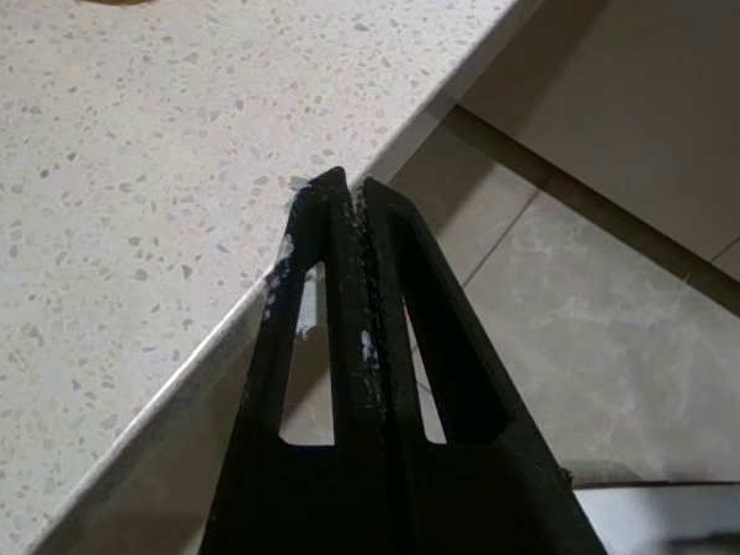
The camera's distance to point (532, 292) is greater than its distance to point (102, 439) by 0.947m.
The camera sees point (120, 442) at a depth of 0.239m.
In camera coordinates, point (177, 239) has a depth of 0.265m.
